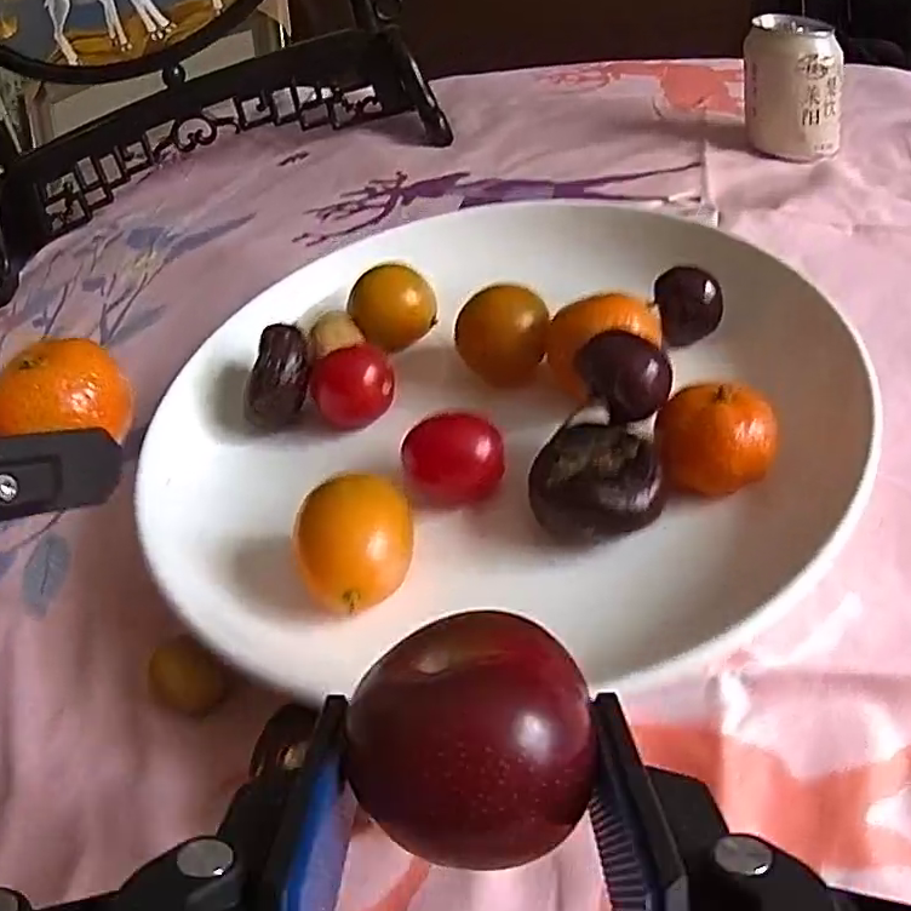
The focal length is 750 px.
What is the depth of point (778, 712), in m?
0.182
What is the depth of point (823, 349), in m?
0.235
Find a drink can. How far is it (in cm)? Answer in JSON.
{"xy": [792, 57], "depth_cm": 35.2}
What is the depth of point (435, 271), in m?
0.326
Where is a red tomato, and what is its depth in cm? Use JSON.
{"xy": [457, 456], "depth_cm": 22.9}
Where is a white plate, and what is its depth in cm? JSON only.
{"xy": [671, 597], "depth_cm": 20.5}
